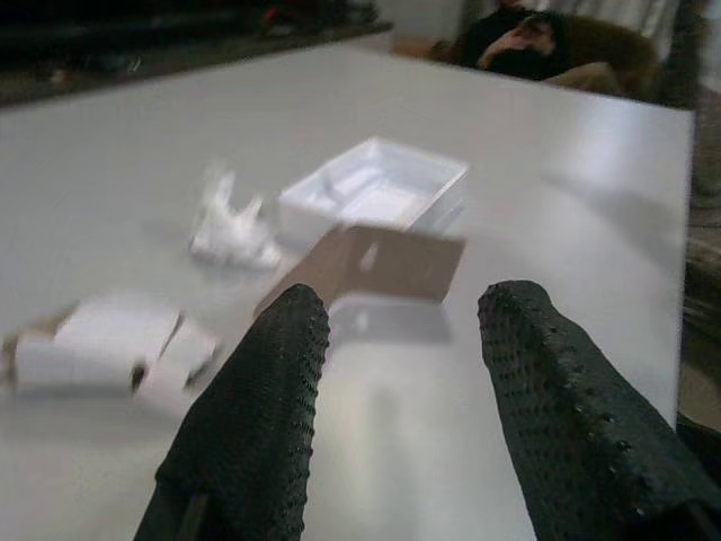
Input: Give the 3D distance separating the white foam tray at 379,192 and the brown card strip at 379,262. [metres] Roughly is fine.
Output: 0.14 meters.
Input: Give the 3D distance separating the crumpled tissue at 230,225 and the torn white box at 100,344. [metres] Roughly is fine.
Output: 0.11 meters.
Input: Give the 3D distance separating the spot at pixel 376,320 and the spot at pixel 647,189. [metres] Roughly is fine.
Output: 0.34 meters.
